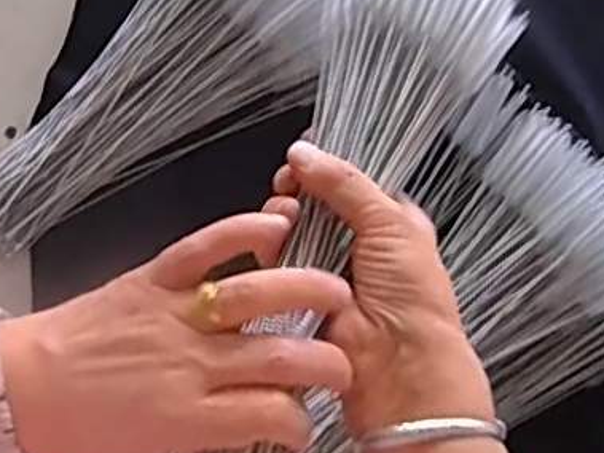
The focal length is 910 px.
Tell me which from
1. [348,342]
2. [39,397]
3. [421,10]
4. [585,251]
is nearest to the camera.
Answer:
[39,397]

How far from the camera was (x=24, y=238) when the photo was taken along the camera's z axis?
64.2 cm

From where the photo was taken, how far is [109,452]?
1.150 ft

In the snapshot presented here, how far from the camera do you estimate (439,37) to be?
18.14 inches

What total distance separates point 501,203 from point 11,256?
0.35 m

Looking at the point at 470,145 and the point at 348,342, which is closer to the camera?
the point at 348,342

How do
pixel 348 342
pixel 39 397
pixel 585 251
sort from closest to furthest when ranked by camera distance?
pixel 39 397, pixel 348 342, pixel 585 251

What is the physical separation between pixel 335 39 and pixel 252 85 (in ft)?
0.66

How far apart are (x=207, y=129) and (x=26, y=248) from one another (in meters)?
0.16

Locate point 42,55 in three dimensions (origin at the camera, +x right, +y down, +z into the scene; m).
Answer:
(-0.200, -0.131, 0.676)

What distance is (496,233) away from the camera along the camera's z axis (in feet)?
2.20

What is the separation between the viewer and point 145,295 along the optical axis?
14.44 inches

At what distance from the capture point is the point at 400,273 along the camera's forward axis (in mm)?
393

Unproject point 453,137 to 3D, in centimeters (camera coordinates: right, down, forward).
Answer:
(11.4, -6.8, 69.5)

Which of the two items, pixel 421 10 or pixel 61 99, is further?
pixel 61 99

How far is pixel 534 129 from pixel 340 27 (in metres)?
0.27

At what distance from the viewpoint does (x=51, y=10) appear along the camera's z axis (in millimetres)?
676

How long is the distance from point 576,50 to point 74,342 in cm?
53.4

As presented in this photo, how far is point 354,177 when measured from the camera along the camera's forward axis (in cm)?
40.8

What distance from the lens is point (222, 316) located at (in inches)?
13.98

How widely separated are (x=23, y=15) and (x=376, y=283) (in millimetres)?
417

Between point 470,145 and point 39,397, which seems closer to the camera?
point 39,397

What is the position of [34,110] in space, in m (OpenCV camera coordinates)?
(-0.203, -0.087, 0.671)
